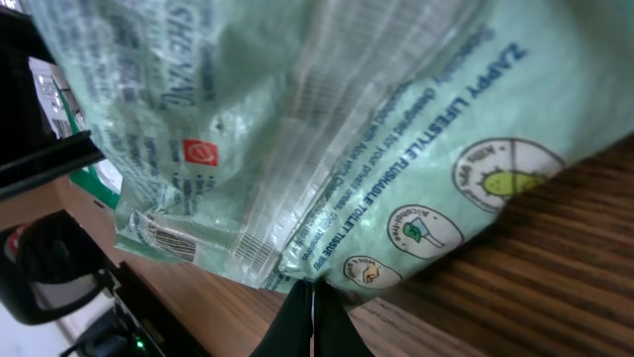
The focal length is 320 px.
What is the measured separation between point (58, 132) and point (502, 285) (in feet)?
1.003

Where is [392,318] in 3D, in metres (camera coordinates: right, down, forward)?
(0.023, 0.042, 0.095)

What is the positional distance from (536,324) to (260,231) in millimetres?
67

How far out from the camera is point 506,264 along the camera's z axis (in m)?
0.063

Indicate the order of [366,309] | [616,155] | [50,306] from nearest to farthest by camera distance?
[616,155]
[366,309]
[50,306]

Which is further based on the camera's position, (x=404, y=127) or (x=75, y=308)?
(x=75, y=308)

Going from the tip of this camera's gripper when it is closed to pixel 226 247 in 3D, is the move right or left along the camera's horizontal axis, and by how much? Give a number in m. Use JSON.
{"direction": "left", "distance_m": 0.027}

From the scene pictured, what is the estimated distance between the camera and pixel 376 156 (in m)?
0.062

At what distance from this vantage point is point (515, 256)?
2.42 inches

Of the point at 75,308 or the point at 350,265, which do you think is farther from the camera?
the point at 75,308

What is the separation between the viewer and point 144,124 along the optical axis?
0.243 ft

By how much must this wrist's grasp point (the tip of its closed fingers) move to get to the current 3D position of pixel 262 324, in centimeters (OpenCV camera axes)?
(-2.8, 4.4, 7.7)

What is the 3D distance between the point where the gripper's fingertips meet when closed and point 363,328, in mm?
26

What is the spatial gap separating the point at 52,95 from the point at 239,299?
194mm

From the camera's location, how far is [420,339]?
0.090 metres

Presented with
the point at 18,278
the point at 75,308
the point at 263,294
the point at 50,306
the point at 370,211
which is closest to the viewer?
the point at 370,211

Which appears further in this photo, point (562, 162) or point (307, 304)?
point (307, 304)

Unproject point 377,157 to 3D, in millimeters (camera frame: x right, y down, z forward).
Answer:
(12, -4, 62)

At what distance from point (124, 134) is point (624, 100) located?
92mm

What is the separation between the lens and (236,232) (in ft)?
0.315

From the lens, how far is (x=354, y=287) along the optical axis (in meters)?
0.083

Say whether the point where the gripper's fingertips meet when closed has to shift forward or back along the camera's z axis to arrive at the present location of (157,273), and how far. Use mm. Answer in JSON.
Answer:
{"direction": "forward", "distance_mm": 215}

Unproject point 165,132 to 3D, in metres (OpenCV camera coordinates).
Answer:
(-0.035, -0.011, 0.075)

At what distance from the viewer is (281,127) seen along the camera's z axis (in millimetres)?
69

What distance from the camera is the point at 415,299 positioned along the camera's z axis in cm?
8.5

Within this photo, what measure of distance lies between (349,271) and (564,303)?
4.3cm

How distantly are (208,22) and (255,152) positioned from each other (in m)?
0.030
